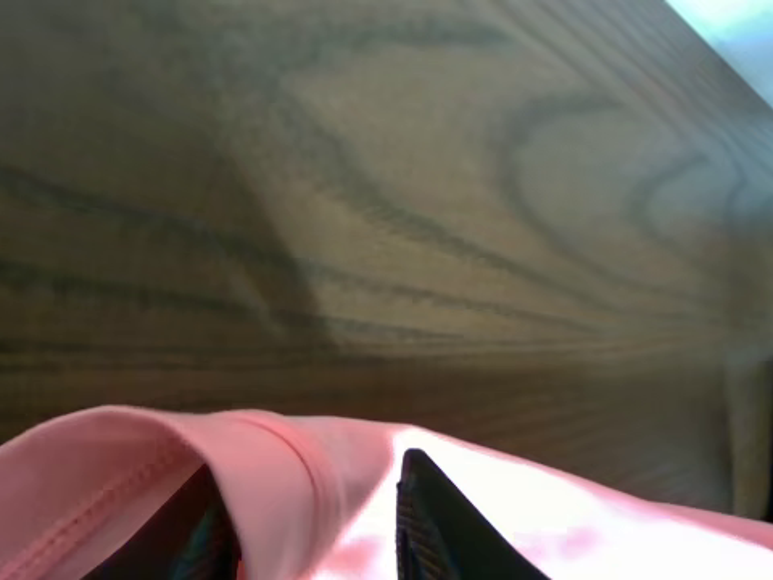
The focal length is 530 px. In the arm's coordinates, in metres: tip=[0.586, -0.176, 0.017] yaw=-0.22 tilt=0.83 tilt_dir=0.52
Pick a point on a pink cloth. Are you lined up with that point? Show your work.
Pink cloth: pixel (39, 509)
Spot straight below the gripper: (250, 455)
Gap right in the picture ≈ -0.042 m
Gap up in the picture ≈ -0.002 m
Picture right, in the arm's axes = (cos(yaw), sin(yaw)) = (cos(-0.22), sin(-0.22)) = (0.976, -0.218)
Picture up, in the arm's axes = (-sin(yaw), cos(yaw)) = (0.218, 0.976)
Move = gap right * picture right + gap up * picture up = -0.042 * (0.976, -0.218) + (-0.002) * (0.218, 0.976) = (-0.041, 0.007) m
New position = tip + move = (0.586, -0.176) + (-0.041, 0.007) = (0.545, -0.169) m
Distance to move = sqrt((-0.041)^2 + 0.007^2) = 0.042 m
Lined up (within 0.02 m)? 0.042 >= 0.02, so no
